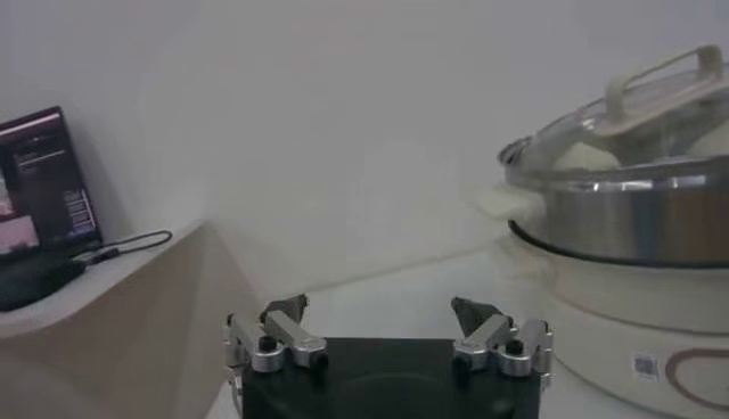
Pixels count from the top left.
Pixel (x=149, y=185) is how far from the camera? Answer: Estimated at 68.5cm.
What depth does the camera see pixel (x=612, y=303) at? Answer: Close to 29.8cm.
I'd like the distance from the camera to pixel (x=328, y=326). Answer: About 58.5cm from the camera.
Can you tell how far pixel (x=161, y=323) is from the camera? Answer: Pixel (x=161, y=323) sits about 75.7cm away.
What distance separates pixel (x=149, y=368) from the camera? Answer: Its depth is about 78.6cm.
Which is nearer in depth, pixel (x=116, y=212) or pixel (x=571, y=24)? Answer: The closer one is pixel (x=571, y=24).
